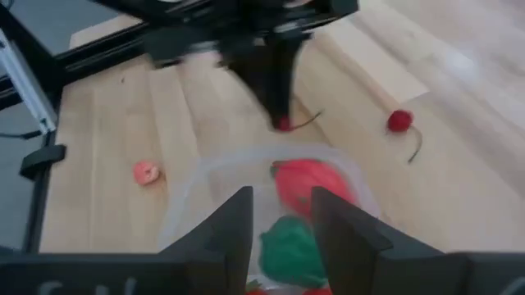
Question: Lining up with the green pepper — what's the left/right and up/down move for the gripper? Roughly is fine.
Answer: Adjust 10 mm to the right and 82 mm down.

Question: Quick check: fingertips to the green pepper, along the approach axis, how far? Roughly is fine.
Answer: Approximately 45 mm.

